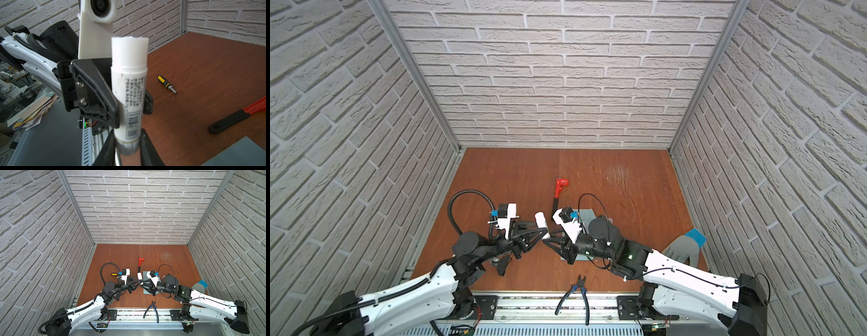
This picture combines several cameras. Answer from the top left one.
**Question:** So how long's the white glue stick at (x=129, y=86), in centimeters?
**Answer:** 8.5

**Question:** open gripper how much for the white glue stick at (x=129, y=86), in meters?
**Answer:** 0.021

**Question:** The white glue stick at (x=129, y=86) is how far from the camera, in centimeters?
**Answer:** 5.8

